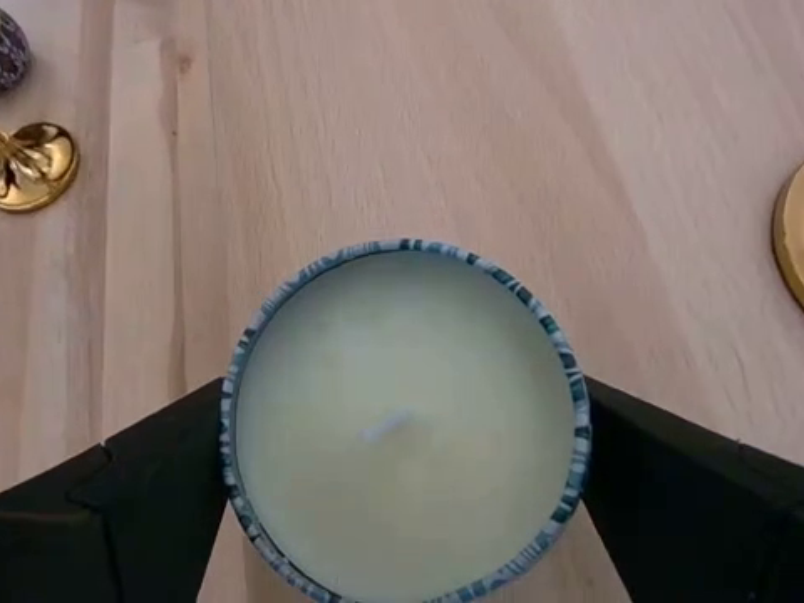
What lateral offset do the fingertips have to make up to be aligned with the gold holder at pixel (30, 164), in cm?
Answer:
Left by 21.0 centimeters.
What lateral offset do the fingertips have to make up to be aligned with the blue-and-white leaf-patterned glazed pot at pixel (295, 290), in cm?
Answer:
Left by 1.9 centimeters.
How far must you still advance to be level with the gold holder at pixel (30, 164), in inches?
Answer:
About 10.0 inches.
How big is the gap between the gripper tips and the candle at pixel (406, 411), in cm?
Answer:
About 1.5 centimeters.
